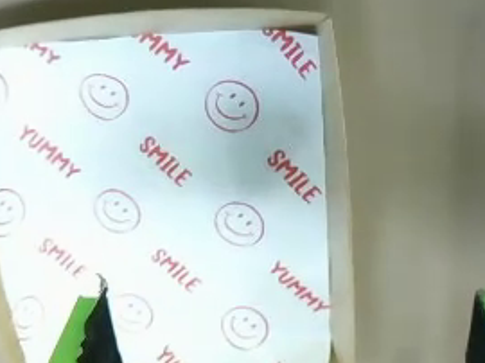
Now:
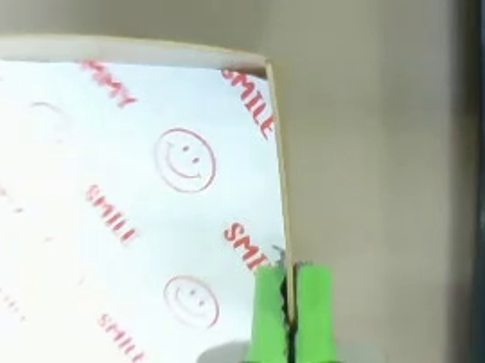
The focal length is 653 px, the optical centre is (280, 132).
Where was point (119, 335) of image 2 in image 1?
moved
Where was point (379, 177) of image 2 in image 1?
[435, 319]
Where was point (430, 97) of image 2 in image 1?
out of view
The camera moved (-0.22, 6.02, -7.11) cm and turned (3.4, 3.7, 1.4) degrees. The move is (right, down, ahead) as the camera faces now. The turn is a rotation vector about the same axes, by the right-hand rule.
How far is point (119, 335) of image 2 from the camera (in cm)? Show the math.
In image 1: it moved, so can't triangulate
Depth ~ 17.7 cm
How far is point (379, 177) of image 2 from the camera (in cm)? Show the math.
In image 1: (435, 319)
Lens distortion: too large to triangulate
Depth ~ 30.0 cm
